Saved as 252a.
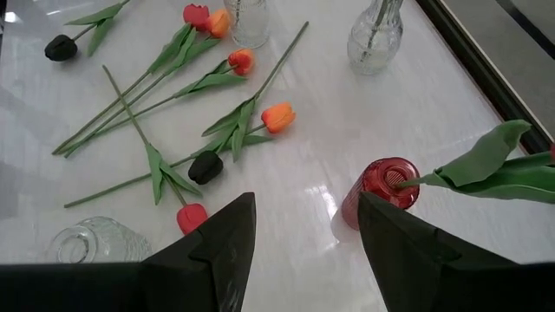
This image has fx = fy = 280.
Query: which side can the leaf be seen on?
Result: left
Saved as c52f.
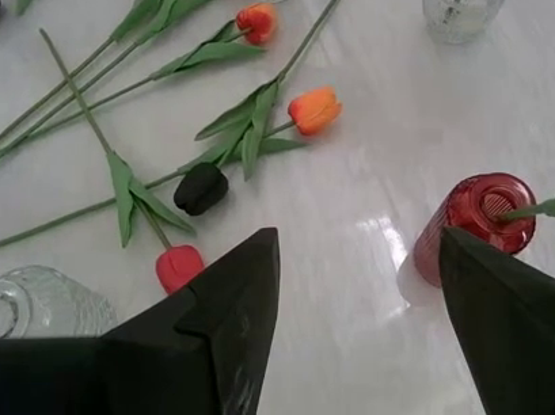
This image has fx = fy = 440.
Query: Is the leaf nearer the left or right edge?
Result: left
